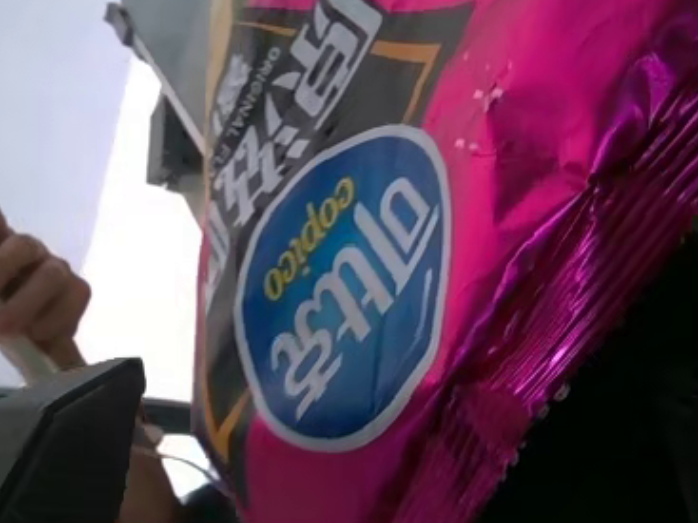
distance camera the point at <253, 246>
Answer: That's 5.2 in.
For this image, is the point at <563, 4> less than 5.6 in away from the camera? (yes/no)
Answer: Yes
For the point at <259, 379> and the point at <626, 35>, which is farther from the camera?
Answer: The point at <259, 379>, by depth.
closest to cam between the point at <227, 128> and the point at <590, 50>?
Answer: the point at <590, 50>
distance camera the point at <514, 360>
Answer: The depth is 3.0 in.
